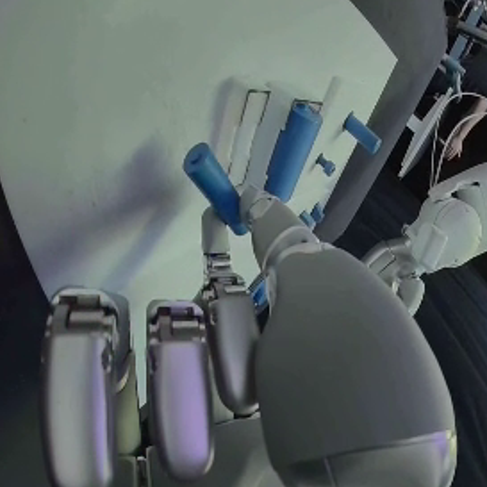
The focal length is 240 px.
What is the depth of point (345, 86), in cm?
20.3
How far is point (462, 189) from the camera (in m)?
0.299
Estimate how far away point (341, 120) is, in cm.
23.7
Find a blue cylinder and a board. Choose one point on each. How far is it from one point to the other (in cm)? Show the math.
Blue cylinder: pixel (293, 145), depth ~ 15.5 cm
Board: pixel (95, 47), depth ~ 5.9 cm
Difference in the image plane ~ 8.0 cm
Depth difference = 15.5 - 5.9 = 9.6 cm
Straight-line distance = sqrt(difference in the image plane**2 + depth difference**2) = sqrt(8.0**2 + 9.6**2) = 12.5 cm
